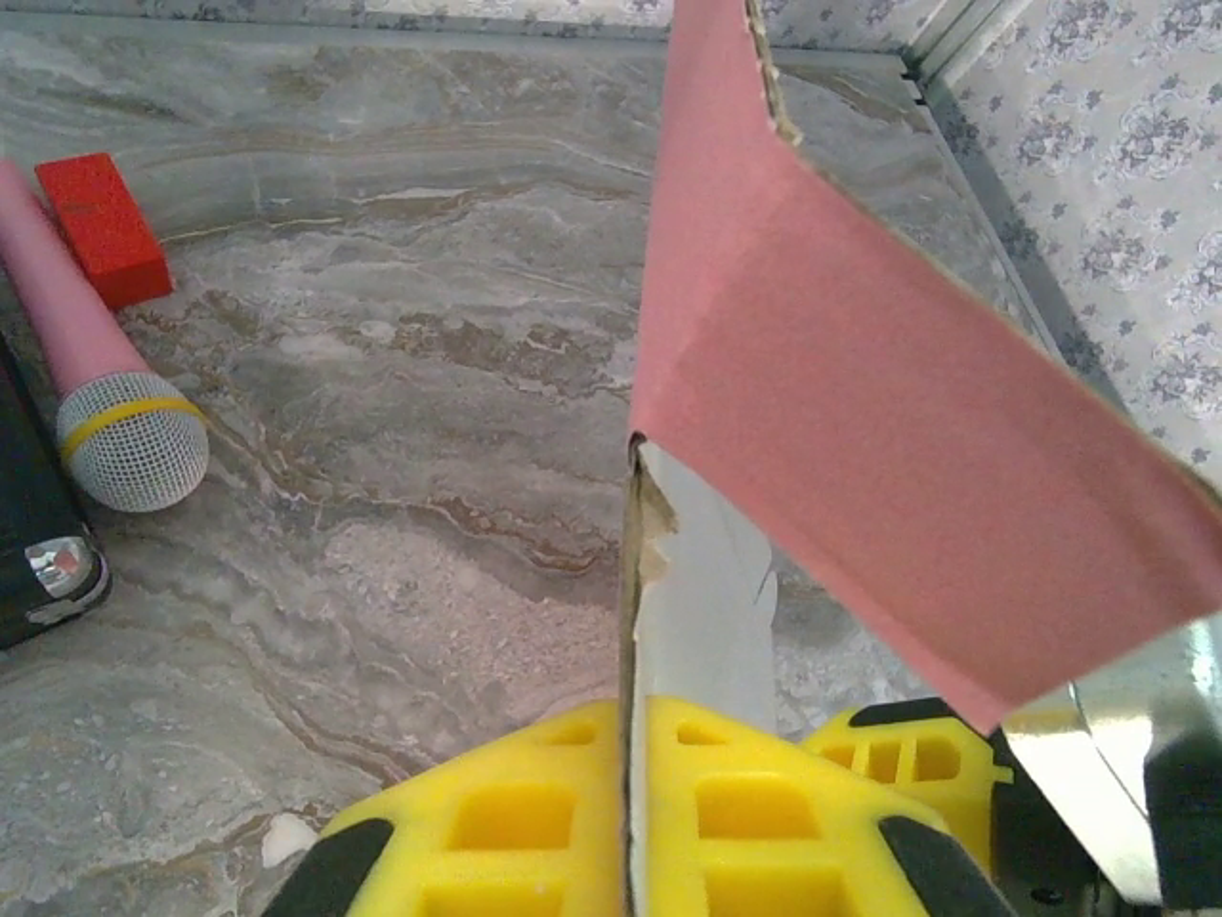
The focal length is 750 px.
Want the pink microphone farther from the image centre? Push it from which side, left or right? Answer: right
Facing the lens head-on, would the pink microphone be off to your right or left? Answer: right
